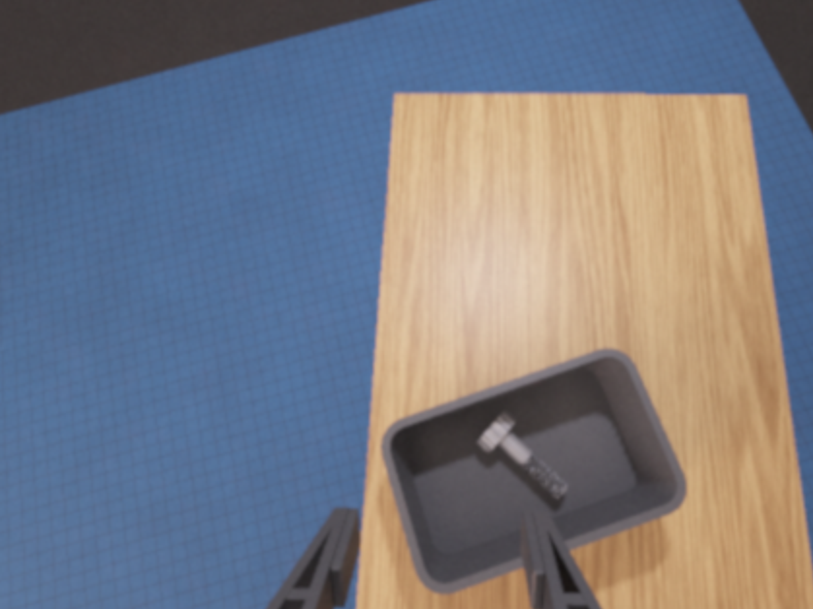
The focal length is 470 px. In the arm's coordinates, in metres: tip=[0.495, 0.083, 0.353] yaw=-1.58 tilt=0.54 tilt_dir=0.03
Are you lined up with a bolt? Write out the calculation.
Bolt: pixel (520, 452)
Spot straight below the gripper: (460, 456)
Gap right in the image ≈ 0.052 m
Gap up in the image ≈ 0.004 m
Image right, in the arm's axes = (cos(yaw), sin(yaw)) = (cos(-1.58), sin(-1.58)) = (-0.009, -1.000)
Image up, in the arm's axes = (-sin(yaw), cos(yaw)) = (1.000, -0.009)
Move = gap right · image right + gap up · image up = 0.052 · (-0.009, -1.000) + 0.004 · (1.000, -0.009) = (0.004, -0.052) m
Target = tip + move = (0.495, 0.083) + (0.004, -0.052) = (0.499, 0.031) m
Distance to move = √(0.004² + (-0.052)²) = 0.052 m
Lined up (within 0.02 m)? 0.052 ≥ 0.02, so no
